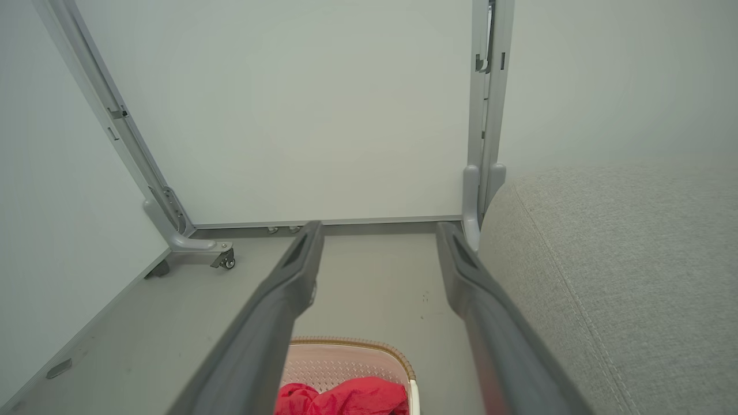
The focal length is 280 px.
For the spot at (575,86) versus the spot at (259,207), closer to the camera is the spot at (575,86).
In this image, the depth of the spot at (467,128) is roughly 71 cm.
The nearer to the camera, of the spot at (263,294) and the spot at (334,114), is the spot at (263,294).
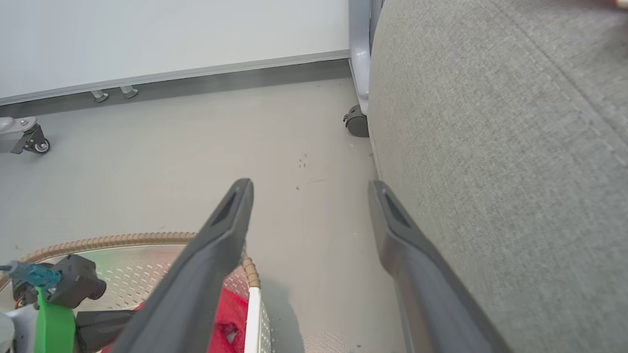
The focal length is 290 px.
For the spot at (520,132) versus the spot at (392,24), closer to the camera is the spot at (520,132).
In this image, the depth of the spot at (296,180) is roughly 51 cm.
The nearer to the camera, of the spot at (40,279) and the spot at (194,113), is the spot at (40,279).
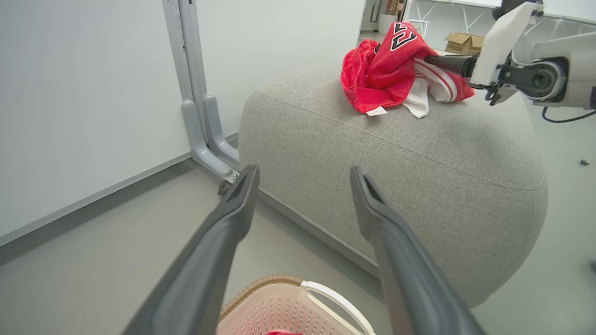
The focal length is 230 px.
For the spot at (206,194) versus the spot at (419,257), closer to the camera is the spot at (419,257).
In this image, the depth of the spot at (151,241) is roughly 52 cm.
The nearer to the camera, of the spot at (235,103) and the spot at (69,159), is the spot at (69,159).
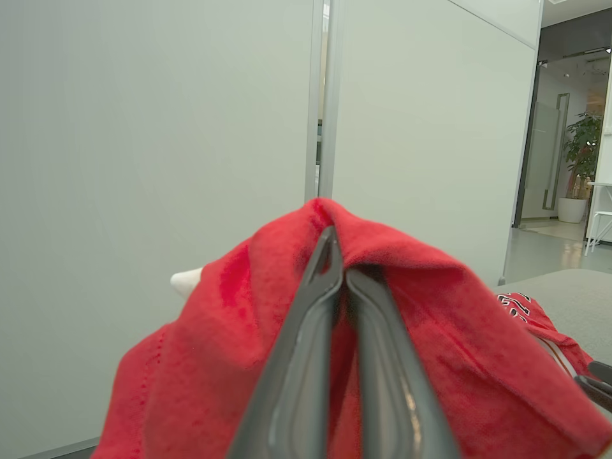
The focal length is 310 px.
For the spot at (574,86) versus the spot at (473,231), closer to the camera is the spot at (473,231).
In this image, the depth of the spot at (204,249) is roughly 73 cm.
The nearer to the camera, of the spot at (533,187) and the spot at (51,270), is the spot at (51,270).
